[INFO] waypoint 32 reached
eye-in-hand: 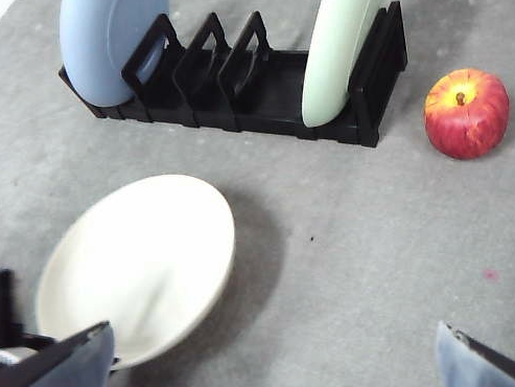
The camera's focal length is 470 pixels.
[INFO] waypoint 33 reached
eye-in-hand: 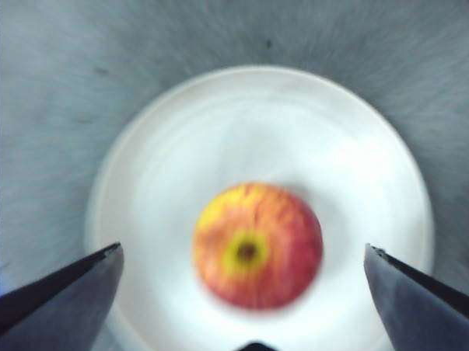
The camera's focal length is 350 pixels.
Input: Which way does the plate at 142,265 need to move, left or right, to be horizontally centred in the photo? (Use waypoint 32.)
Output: Right
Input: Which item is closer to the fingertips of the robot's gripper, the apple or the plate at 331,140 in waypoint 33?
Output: The apple
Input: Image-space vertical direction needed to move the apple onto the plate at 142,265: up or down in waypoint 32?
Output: Down
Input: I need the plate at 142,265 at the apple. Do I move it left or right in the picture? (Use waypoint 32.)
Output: Right
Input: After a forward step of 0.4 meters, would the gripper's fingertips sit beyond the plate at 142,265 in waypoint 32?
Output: Yes
